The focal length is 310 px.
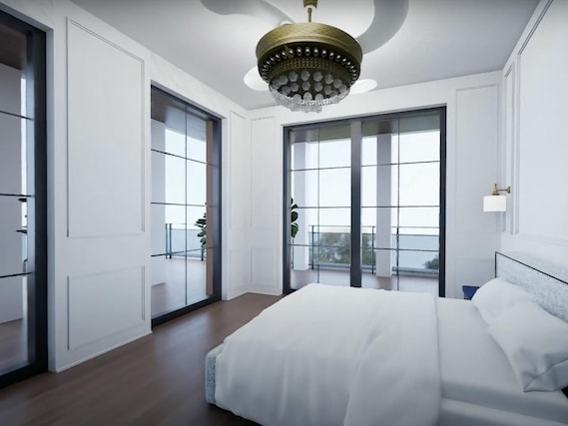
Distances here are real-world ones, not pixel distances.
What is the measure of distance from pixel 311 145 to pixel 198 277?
108 inches

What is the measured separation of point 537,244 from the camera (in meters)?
2.48

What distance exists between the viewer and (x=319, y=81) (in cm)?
182

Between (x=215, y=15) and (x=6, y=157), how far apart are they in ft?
8.92

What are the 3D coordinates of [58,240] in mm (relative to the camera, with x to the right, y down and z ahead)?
(-1676, 208, 2262)

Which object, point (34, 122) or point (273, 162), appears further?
point (273, 162)

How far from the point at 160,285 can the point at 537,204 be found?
461 cm

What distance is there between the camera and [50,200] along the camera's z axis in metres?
2.26

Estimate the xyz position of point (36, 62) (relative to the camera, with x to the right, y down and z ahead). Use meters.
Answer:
(-1.80, -1.09, 2.21)

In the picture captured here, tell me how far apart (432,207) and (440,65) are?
1657 millimetres

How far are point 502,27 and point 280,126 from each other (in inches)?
105

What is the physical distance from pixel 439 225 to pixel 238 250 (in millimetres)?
2701

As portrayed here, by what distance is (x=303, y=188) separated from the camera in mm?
4827

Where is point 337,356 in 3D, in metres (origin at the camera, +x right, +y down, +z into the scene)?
(0.27, 0.72, 1.58)

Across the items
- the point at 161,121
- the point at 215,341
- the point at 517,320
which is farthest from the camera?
the point at 161,121

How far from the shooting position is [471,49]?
309cm

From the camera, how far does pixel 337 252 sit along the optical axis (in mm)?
4607

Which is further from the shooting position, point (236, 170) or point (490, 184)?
point (236, 170)

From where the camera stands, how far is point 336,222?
4.56 meters

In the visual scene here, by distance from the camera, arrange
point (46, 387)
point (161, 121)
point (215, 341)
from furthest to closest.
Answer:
1. point (161, 121)
2. point (215, 341)
3. point (46, 387)

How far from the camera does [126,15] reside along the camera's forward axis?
2518 millimetres

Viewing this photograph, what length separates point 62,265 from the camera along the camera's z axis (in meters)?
2.29

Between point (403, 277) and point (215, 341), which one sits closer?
point (215, 341)
